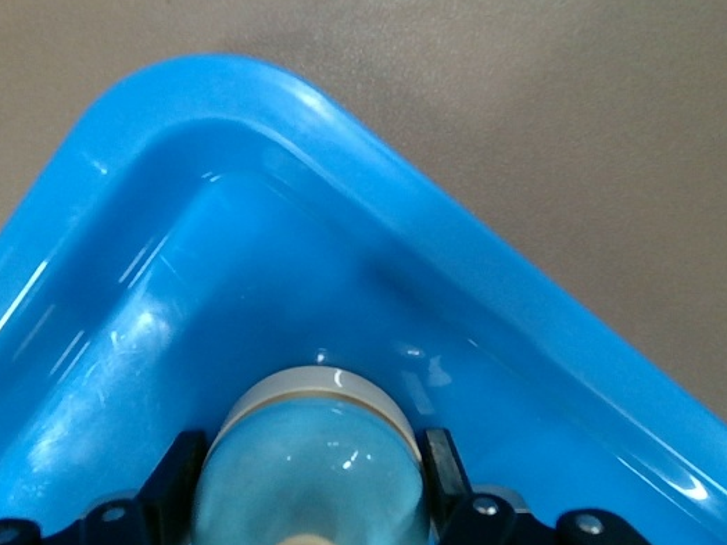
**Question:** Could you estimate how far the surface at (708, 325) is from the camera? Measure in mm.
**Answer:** 155

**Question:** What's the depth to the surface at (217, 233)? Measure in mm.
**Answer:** 137

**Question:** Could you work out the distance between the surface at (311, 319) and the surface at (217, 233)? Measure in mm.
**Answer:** 34

